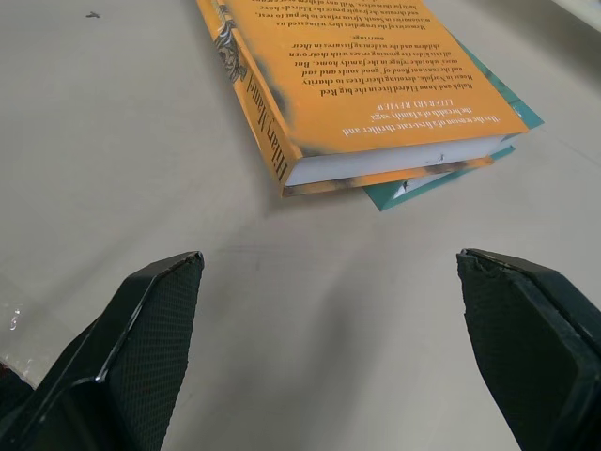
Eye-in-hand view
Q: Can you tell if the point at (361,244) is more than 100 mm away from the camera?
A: yes
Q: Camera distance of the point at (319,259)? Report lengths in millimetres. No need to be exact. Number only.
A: 173
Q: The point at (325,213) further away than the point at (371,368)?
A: yes
